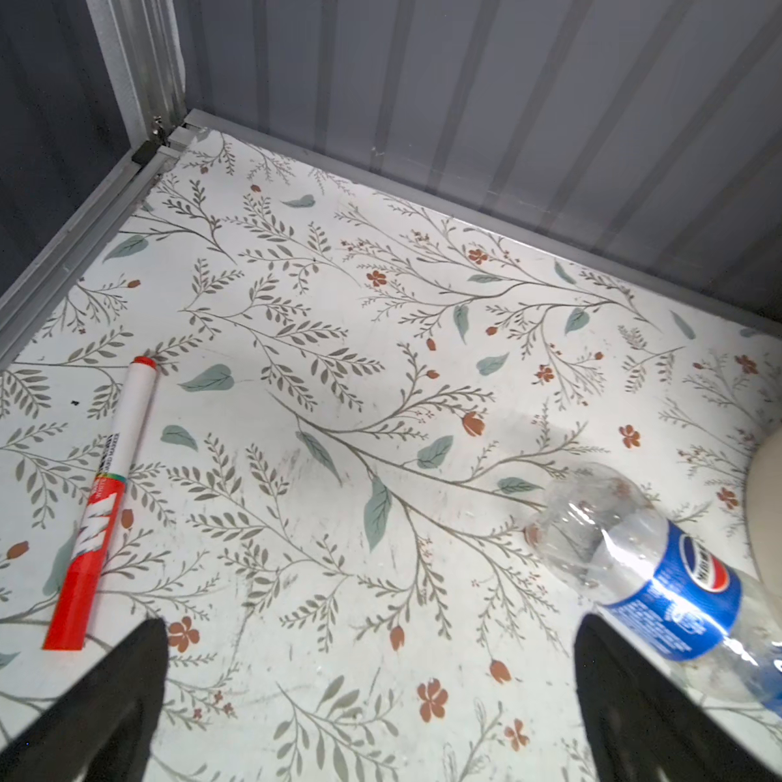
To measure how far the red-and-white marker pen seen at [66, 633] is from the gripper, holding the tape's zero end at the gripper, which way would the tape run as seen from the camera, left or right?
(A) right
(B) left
B
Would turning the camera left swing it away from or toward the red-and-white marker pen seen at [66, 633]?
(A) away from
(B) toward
B
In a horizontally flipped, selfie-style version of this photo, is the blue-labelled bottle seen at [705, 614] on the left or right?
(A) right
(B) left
B
